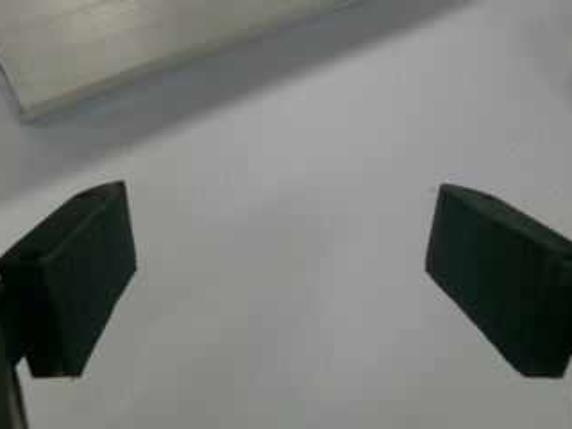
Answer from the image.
Tell me how far into the scene the aluminium bar at <145, 45> sits, measured from the camera. Answer in cm. Reply in plain English. Answer: Depth: 24.6 centimetres.
Am I right that pixel <222, 238> is closer to the camera than pixel <429, 115>, or not? Yes or no? Answer: yes
Give the depth of pixel <444, 140> relative to the camera. Answer in cm. Reply in plain English. Answer: Looks like 26.5 centimetres.
Depth estimate for pixel <519, 351>, please. Answer in cm. Reply in plain English. Answer: It's 8.2 centimetres away.
Is pixel <562, 174> or is pixel <308, 378> the farther one from the camera? Reply in plain English. Answer: Pixel <562, 174> is further away.
Distance from pixel <140, 167> to the aluminium bar at <145, 45>? Answer in cm. Reply in plain English. Answer: Around 8.8 centimetres.
